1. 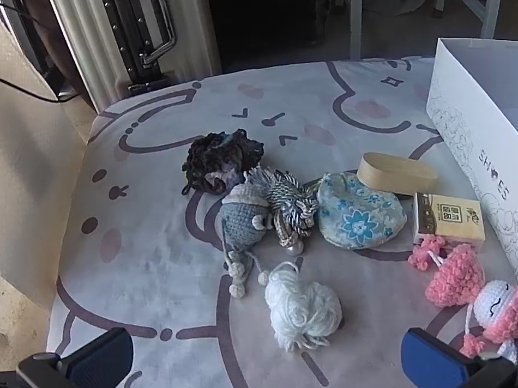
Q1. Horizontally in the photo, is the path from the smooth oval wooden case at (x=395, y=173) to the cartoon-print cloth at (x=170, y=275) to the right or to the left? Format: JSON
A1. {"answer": "left"}

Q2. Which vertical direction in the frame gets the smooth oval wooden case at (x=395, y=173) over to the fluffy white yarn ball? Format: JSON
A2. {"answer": "down"}

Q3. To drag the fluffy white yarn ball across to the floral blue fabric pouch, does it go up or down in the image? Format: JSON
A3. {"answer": "up"}

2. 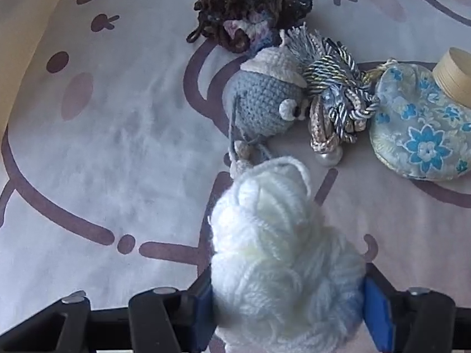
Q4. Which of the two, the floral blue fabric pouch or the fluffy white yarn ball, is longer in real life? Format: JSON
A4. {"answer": "floral blue fabric pouch"}

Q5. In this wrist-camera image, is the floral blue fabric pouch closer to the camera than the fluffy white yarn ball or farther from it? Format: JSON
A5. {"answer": "farther"}

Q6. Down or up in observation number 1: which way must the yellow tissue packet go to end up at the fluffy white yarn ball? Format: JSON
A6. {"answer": "down"}

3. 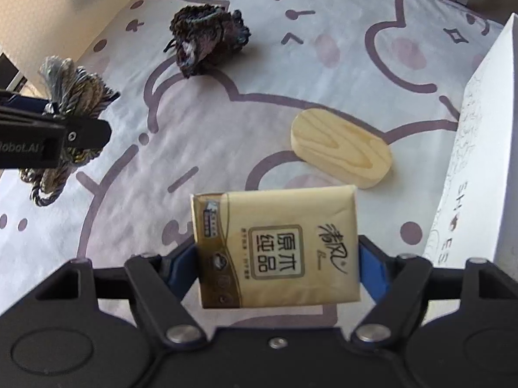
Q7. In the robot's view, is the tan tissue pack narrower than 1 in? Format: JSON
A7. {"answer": false}

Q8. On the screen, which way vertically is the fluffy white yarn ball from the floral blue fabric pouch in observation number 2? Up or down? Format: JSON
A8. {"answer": "down"}

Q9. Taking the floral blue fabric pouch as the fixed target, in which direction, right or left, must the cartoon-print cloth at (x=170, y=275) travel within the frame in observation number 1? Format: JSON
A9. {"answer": "right"}

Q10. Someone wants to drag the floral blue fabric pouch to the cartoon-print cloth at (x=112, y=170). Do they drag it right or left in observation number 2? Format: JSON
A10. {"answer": "left"}

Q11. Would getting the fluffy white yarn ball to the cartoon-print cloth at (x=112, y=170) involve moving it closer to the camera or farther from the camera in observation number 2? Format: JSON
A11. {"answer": "farther"}

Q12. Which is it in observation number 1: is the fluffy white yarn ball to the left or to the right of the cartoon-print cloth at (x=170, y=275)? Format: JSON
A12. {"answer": "right"}

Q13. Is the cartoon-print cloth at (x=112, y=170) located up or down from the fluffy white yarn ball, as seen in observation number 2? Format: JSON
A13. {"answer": "up"}

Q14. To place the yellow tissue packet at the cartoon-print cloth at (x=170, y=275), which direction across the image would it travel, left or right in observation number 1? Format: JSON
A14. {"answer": "left"}

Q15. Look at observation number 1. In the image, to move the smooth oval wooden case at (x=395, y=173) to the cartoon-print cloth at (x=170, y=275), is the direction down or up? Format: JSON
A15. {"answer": "down"}

